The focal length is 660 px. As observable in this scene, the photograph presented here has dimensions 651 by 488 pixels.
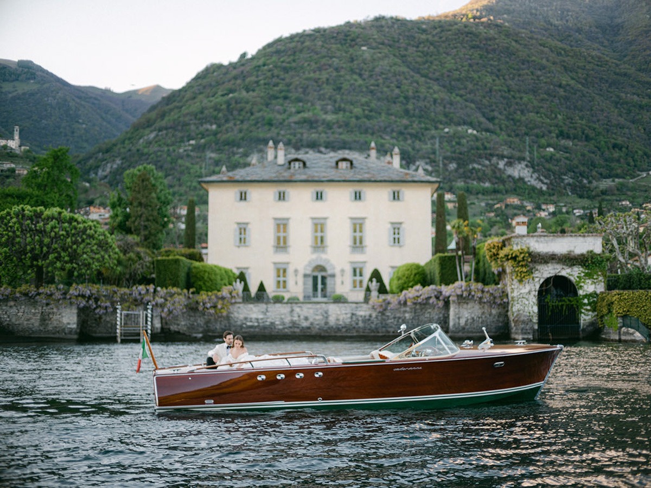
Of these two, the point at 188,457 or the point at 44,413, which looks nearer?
the point at 188,457

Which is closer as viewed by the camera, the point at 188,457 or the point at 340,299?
the point at 188,457

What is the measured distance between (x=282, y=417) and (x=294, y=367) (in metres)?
1.12

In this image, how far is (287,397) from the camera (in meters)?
14.7

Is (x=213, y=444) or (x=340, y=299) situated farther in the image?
(x=340, y=299)

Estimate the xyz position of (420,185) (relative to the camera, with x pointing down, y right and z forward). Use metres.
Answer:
(-4.73, 7.64, 52.81)

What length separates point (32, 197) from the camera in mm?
55281

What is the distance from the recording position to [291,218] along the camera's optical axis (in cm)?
5309

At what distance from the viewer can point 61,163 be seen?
59.2 meters

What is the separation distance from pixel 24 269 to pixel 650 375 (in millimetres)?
33837

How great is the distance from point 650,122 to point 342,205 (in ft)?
131

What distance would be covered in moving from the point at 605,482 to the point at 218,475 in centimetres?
563

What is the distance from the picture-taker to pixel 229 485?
31.2 ft

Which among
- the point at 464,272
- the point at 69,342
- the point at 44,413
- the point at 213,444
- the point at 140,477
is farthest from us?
the point at 464,272

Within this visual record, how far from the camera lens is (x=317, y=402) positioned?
1474 cm

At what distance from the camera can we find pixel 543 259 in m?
35.3

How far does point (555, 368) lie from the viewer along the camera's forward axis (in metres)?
21.3

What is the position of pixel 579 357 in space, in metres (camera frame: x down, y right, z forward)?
(4.27, 9.54, 24.73)

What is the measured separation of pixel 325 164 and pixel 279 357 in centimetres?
4165

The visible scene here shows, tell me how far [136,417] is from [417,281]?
32993mm

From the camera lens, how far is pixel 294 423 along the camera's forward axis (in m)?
13.7

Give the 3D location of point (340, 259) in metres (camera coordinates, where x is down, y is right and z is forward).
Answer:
(1.29, 1.25, 53.22)

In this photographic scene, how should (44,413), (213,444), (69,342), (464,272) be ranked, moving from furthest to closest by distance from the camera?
(464,272) → (69,342) → (44,413) → (213,444)
